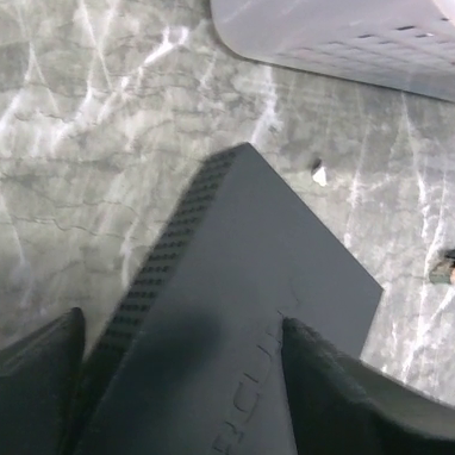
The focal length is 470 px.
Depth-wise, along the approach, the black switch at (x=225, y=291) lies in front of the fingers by 1.3cm.
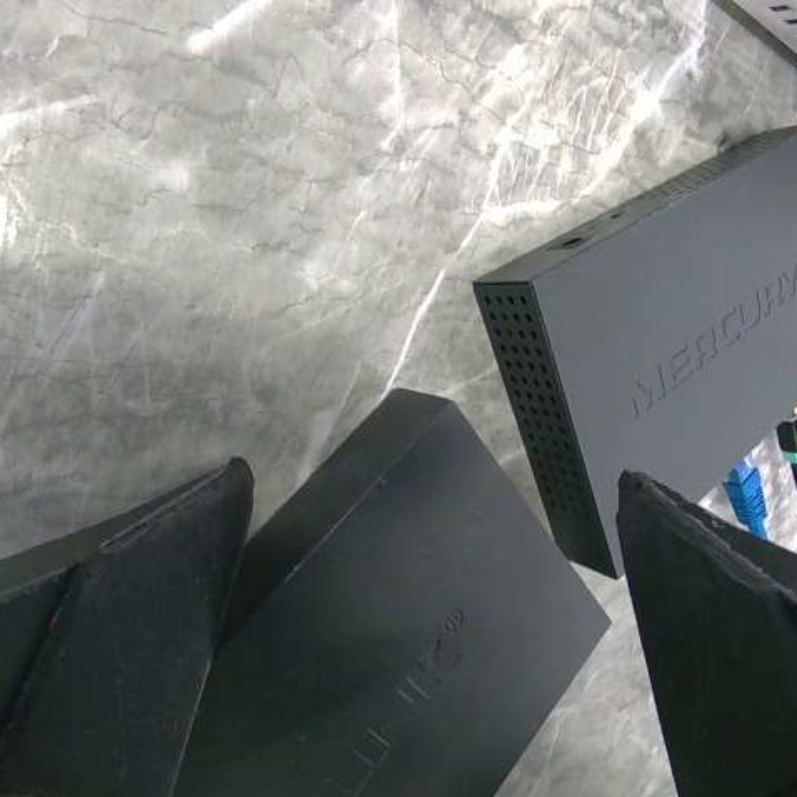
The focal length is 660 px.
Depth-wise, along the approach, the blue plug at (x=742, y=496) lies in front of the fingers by 5.6cm.
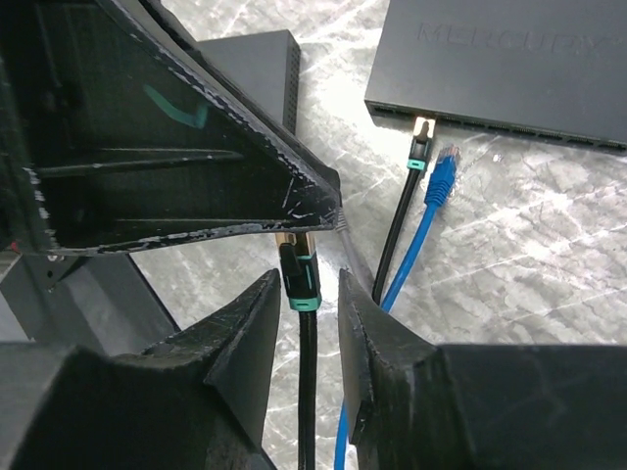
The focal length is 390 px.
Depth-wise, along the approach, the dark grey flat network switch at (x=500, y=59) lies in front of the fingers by 14.5cm.
